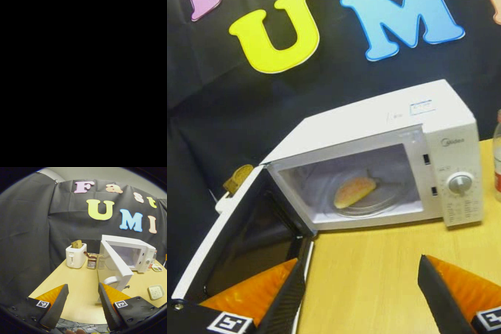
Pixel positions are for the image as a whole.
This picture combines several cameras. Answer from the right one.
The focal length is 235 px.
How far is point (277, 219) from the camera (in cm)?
44.9
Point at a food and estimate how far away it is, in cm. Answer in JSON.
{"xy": [354, 190], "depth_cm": 59.0}
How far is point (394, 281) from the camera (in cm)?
37.3
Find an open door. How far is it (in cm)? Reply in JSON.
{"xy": [246, 241], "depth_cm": 32.2}
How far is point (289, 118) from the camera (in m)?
0.78
